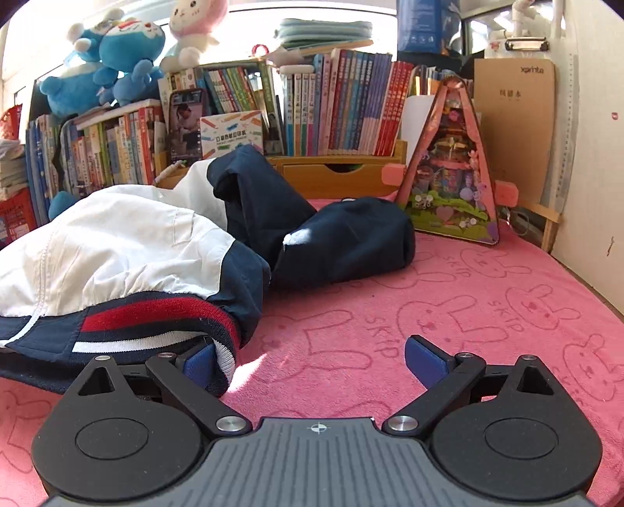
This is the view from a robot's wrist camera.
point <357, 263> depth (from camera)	296 mm.
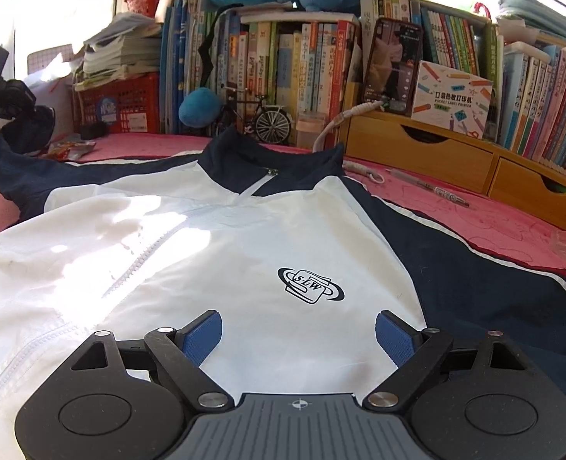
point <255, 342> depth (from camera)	153 mm.
